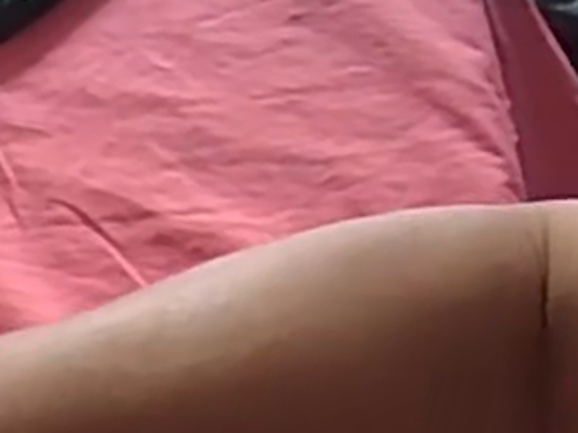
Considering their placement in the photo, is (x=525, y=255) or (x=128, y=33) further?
(x=128, y=33)

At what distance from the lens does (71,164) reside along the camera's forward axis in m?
0.558

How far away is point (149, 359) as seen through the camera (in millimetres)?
300

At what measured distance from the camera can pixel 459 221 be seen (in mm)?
387

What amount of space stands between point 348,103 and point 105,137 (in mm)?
100

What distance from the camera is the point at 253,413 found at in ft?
1.008

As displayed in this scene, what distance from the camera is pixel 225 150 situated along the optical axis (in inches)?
21.78

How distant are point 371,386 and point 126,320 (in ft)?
0.202

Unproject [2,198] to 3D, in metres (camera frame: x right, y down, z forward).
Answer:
(-0.112, -0.008, 0.552)

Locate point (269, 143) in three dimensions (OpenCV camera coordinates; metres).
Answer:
(-0.008, -0.030, 0.553)

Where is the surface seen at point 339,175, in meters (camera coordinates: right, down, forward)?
(0.020, -0.016, 0.538)

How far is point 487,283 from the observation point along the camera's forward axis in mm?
360

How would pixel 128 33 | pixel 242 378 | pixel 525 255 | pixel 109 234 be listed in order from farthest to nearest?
1. pixel 128 33
2. pixel 109 234
3. pixel 525 255
4. pixel 242 378

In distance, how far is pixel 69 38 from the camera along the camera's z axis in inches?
23.94

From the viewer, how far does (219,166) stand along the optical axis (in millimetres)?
548

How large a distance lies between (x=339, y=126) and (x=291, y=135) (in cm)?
2.0

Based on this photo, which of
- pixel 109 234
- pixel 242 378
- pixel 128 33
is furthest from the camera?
pixel 128 33

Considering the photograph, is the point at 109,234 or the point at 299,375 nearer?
the point at 299,375

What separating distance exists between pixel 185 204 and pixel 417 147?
94 millimetres

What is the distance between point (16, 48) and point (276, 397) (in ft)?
1.101

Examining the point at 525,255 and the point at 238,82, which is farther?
the point at 238,82

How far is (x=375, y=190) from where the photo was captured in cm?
52.9

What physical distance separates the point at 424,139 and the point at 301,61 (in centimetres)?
7.3
